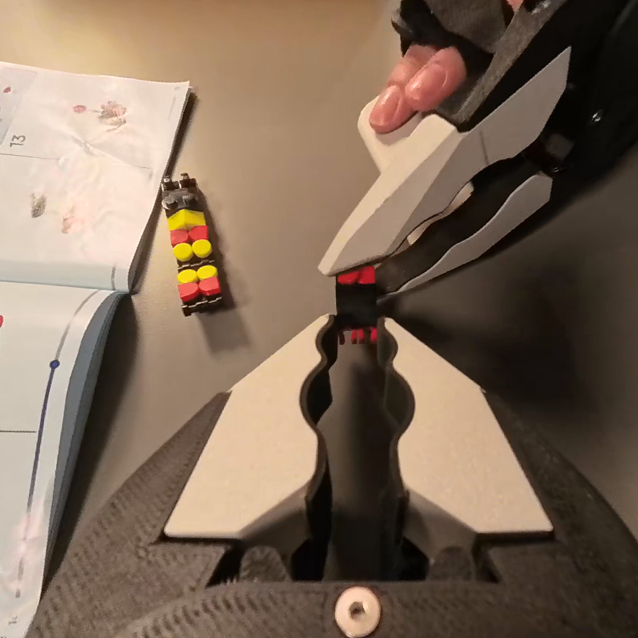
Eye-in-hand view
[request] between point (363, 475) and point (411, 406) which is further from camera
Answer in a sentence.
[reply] Comparing how far point (363, 475) and point (411, 406) are from the camera, the farther is point (363, 475).
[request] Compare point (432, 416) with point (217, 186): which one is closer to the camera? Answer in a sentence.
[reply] Of point (217, 186) and point (432, 416), the one nearer the lens is point (432, 416).
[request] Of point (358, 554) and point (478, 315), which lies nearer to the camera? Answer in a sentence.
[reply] Comparing how far point (358, 554) and point (478, 315) are from the camera, the nearer is point (358, 554).
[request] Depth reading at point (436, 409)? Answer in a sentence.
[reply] The estimated depth of point (436, 409) from the camera is 0.086 meters.
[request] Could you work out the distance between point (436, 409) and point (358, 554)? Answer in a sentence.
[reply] The 3D distance between point (436, 409) and point (358, 554) comes to 0.076 meters.
